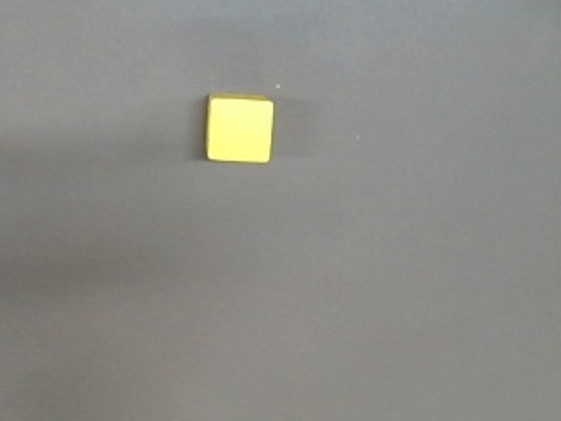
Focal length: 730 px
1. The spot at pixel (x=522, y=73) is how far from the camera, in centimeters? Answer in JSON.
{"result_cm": 64.4}
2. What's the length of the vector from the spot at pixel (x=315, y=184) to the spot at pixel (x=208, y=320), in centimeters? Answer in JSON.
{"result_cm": 15.8}
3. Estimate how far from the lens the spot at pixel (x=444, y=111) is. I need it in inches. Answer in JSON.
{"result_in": 25.3}
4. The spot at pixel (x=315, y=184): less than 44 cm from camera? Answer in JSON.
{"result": false}
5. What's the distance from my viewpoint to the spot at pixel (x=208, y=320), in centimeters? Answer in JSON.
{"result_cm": 66.6}
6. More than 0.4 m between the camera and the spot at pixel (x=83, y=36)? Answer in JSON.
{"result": true}
